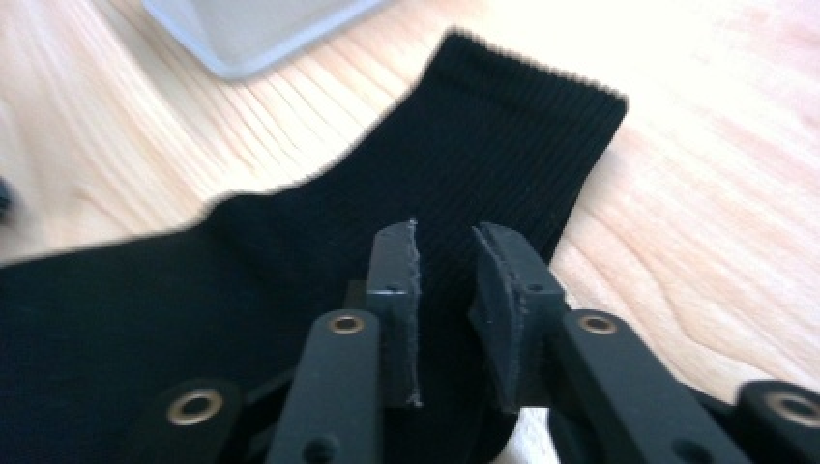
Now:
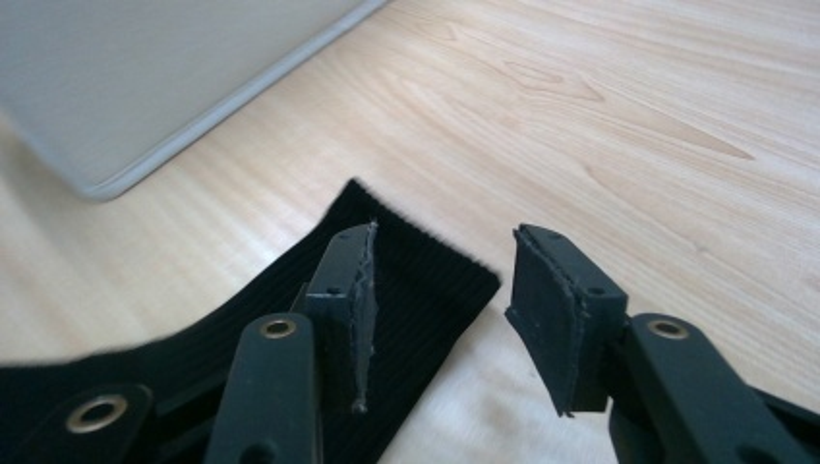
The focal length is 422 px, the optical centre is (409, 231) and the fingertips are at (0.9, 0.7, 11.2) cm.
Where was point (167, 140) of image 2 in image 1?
[302, 24]
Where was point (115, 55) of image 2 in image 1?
out of view
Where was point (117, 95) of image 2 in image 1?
out of view
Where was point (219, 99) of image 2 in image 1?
out of view
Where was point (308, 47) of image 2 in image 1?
out of view
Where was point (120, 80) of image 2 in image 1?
out of view
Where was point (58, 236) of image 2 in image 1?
[185, 115]
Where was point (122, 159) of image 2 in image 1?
[257, 36]
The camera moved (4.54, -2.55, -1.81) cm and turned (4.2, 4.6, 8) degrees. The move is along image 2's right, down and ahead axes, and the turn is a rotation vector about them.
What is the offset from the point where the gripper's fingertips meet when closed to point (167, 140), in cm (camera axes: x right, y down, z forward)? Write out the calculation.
In image 1: (302, 24)
Lens distortion: small
Corrected for the turn = (302, 24) rotated by (-4.2, -4.6, -8) degrees = (243, 75)
Disparity in x = 243 - 167 = 76 px
Pixels from centre = 243 - 409 = -166 px
Depth = (focal length × move right - pixels from centre × move ahead) / disparity = (422 × 4.54 - (-166) × (-1.81)) / 76 = (1915.88 - 300.46) / 76 = 1615.42 / 76 = 21.3 cm
Right of the camera = (x - centre x) × depth / focal length = (167 - 409) × 21.3 / 422 = -12.2 cm
Down from the camera = (y - centre y) × depth / focal length = (140 - 231) × 21.3 / 422 = -4.6 cm
From the fingertips = (right, down, depth) - fingertips = (-12.2, -4.6, 21.3) - (0.9, 0.7, 11.2) = (-13.1, -5.3, 10.1) cm
Would closing now pinch that exact spot? no
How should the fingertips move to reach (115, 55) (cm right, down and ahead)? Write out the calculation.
In image 1: out of view, so can't triangulate
Depth by eye ≈ 17.5 cm
Right of the camera = (x - centre x) × depth / focal length = (115 - 409) × 17.5 / 422 = -12.2 cm
Down from the camera = (y - centre y) × depth / focal length = (55 - 231) × 17.5 / 422 = -7.3 cm
From the fingertips = (right, down, depth) - fingertips = (-12.2, -7.3, 17.5) - (0.9, 0.7, 11.2) = (-13.1, -8.0, 6.3) cm
Would closing now pinch that exact spot? no
